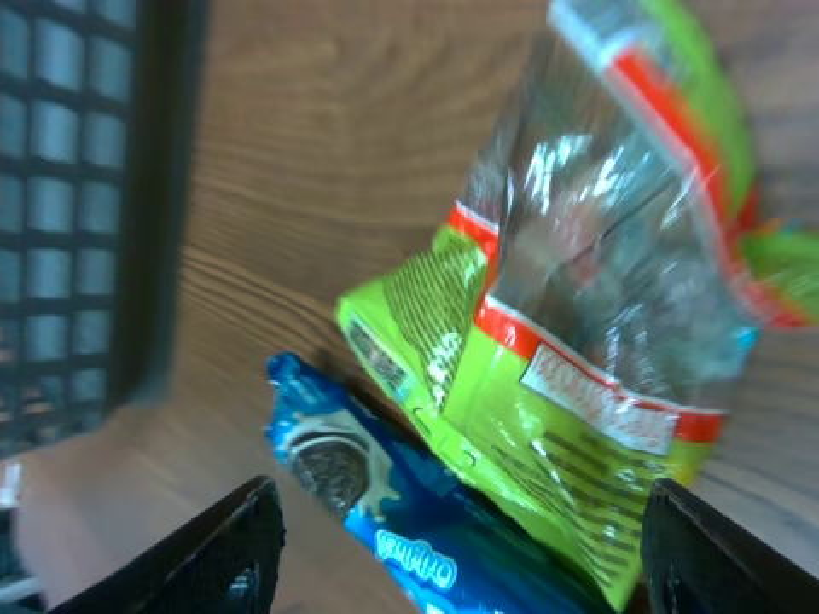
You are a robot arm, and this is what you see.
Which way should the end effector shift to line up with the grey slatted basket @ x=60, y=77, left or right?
Left!
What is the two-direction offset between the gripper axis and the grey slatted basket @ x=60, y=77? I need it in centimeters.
It's 19.4 centimeters to the left and 6.1 centimeters up in the gripper's frame.
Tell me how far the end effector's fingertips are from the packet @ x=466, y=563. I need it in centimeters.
Around 9.4 centimeters to the packet @ x=466, y=563.
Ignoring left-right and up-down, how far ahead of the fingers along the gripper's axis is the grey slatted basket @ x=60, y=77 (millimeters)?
214 millimeters.
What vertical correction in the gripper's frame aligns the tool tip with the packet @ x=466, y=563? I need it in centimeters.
For the arm to point straight at the packet @ x=466, y=563, its up/down shift in the gripper frame is 7.7 centimeters down.
